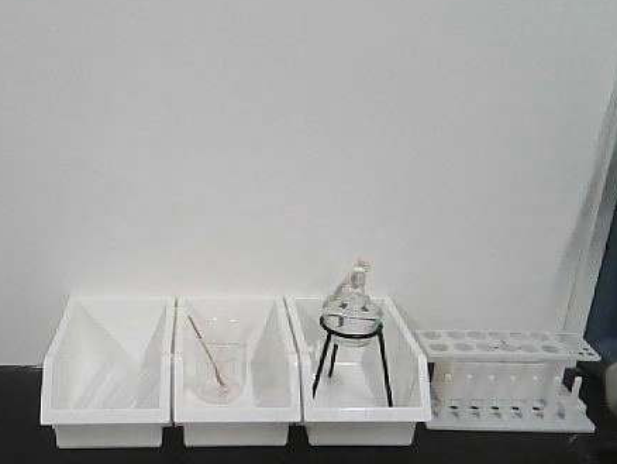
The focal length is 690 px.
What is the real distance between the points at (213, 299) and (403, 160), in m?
0.33
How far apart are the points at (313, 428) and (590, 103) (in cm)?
56.5
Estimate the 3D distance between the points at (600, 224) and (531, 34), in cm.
27.9
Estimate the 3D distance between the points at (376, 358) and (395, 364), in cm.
10.4
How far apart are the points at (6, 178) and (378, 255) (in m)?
0.53
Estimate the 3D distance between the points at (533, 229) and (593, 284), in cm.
11.8
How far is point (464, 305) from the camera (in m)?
1.03
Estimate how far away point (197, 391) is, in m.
0.98
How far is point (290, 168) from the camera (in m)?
0.94
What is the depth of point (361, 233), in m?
0.98
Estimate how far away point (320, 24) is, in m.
0.87
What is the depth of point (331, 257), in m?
0.99
